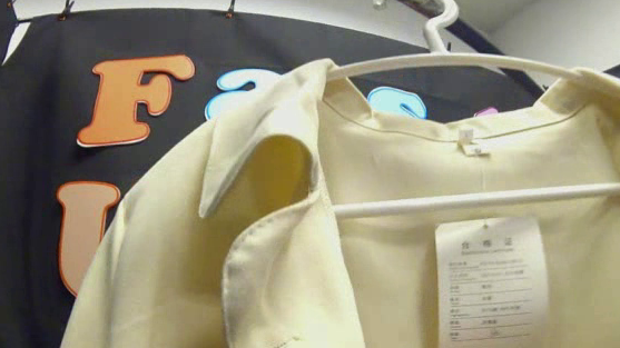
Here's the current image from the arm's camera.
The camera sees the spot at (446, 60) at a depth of 6.9 inches.
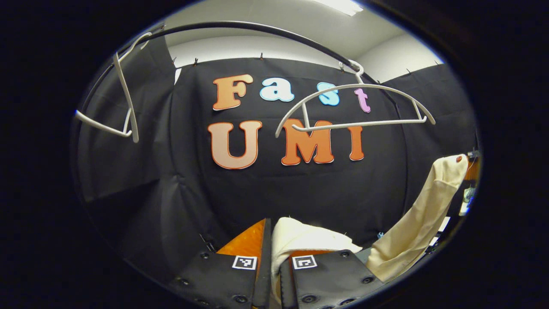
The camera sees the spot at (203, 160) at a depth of 29.5 inches.
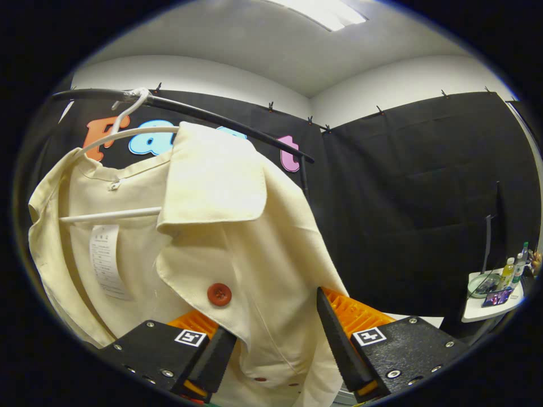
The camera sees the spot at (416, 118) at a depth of 33.5 inches.
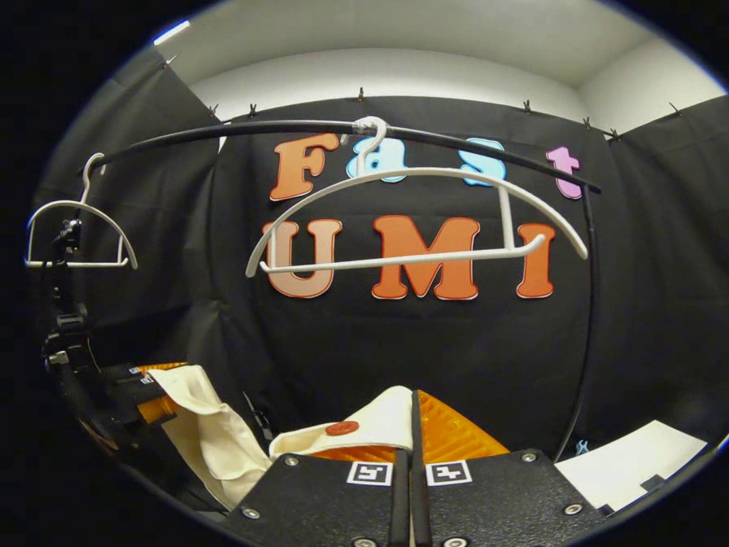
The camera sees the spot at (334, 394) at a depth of 33.6 inches.
